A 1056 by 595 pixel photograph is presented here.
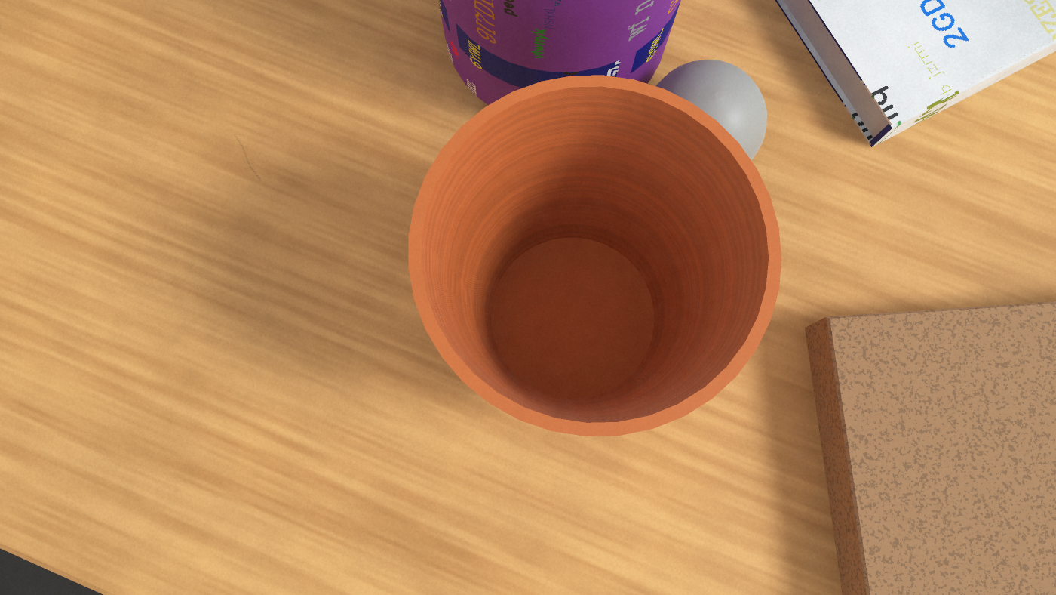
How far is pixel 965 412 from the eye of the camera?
0.25 metres

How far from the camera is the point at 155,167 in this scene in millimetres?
289

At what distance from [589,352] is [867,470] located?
0.09 m

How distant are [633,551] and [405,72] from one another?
0.600 feet

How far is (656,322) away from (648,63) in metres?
0.08

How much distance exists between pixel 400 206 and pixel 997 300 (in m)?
0.21

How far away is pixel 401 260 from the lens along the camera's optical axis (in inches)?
11.14

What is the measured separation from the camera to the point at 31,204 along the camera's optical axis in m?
0.29

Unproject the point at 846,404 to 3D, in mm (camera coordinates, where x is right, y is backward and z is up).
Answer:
(97, -252, -33)

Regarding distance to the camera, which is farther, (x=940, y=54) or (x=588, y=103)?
(x=940, y=54)

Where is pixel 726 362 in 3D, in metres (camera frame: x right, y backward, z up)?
(0.045, -0.188, -0.015)

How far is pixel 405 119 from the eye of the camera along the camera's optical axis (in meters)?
0.29

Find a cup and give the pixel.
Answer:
(594,255)

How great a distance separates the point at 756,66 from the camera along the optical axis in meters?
0.30

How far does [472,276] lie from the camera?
245 mm

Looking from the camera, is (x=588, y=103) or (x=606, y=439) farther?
(x=606, y=439)

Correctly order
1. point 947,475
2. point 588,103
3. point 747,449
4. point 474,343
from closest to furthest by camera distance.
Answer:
point 588,103 → point 474,343 → point 947,475 → point 747,449

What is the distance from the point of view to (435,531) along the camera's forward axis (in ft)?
0.87
